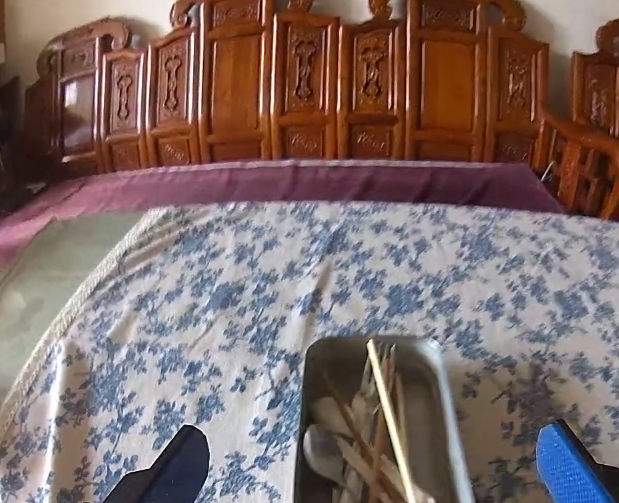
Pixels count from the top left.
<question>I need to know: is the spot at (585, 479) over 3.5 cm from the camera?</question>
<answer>Yes.</answer>
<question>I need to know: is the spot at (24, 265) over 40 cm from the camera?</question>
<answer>Yes.</answer>
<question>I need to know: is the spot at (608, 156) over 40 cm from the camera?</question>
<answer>Yes.</answer>
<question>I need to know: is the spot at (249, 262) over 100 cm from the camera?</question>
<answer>No.</answer>
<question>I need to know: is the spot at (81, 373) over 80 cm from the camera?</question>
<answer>No.</answer>
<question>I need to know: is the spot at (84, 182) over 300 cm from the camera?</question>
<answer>No.</answer>
